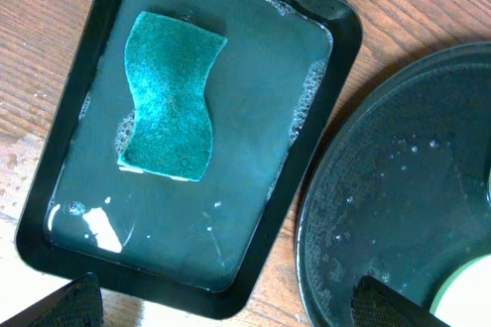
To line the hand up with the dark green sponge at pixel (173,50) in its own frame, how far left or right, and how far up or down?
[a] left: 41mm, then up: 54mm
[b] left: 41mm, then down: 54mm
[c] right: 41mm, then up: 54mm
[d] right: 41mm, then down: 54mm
a
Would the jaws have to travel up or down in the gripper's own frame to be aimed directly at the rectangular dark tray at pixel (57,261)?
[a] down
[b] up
a
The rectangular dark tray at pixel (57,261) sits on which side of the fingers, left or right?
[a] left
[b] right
a
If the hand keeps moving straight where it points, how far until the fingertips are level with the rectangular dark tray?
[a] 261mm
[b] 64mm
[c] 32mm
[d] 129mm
d
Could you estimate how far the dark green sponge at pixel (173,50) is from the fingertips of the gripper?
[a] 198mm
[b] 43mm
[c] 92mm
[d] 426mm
a
